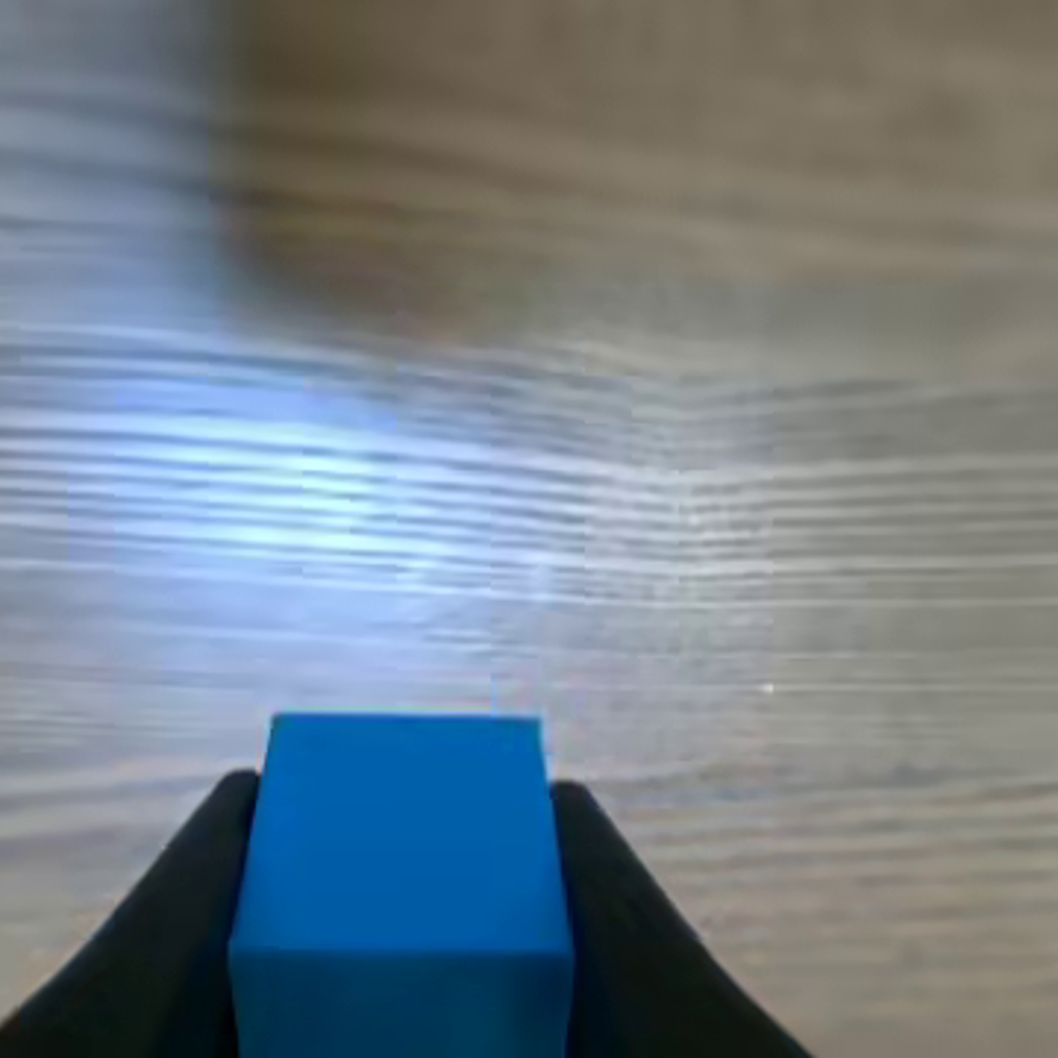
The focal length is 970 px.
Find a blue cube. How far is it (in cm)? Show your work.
Location: (401, 950)
Edges: (242, 886), (562, 886)
Span in pixels = 562 − 242 = 320 px
Physical span ≈ 2.5 cm
Distance = focal length × physical span / span in pixels = 970 × 2.5 / 320 = 7.6 cm
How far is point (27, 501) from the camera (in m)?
0.186
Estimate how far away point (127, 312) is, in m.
0.171
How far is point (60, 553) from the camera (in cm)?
19.2
